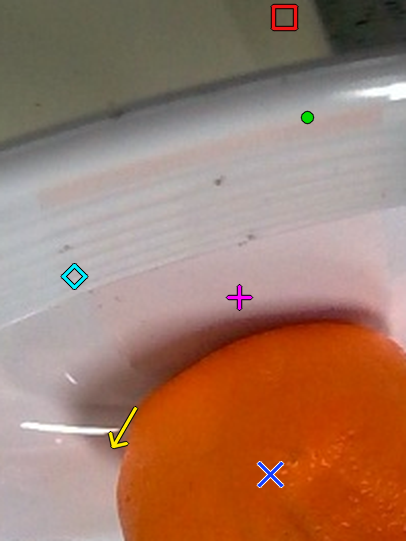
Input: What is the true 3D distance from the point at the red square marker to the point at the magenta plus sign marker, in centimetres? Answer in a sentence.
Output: As the crow flies, the point at the red square marker to the point at the magenta plus sign marker is 7.5 centimetres.
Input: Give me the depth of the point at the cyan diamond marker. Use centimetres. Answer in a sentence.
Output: The z-distance from the camera to the point at the cyan diamond marker is 7.0 centimetres.
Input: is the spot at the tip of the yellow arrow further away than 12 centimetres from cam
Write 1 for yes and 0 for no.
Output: 1
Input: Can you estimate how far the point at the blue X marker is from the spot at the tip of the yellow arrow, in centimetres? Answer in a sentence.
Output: The real-world distance between the spot at the tip of the yellow arrow and the point at the blue X marker is approximately 5.7 centimetres.
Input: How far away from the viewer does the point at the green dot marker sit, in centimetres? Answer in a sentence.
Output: The image puts the point at the green dot marker at a depth of 5.8 centimetres.
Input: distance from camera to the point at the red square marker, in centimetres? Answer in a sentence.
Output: In camera coordinates, the point at the red square marker has a depth of 18.8 centimetres.
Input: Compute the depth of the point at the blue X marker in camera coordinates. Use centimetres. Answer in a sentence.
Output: Looking through the camera, the point at the blue X marker is about 13.9 centimetres away.
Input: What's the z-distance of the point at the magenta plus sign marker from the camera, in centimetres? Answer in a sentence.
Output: The estimated depth of the point at the magenta plus sign marker from the camera is 15.0 centimetres.
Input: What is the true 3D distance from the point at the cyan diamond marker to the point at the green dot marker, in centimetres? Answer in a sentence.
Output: The direct distance between the point at the cyan diamond marker and the point at the green dot marker works out to 2.5 centimetres.
